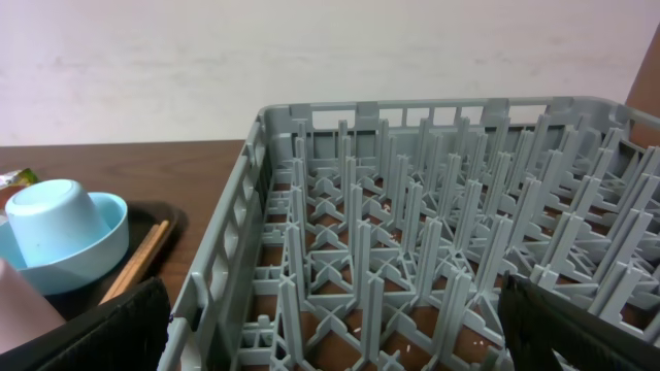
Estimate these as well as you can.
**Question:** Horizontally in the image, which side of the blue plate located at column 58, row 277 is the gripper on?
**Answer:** right

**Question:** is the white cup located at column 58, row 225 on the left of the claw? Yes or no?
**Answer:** Yes.

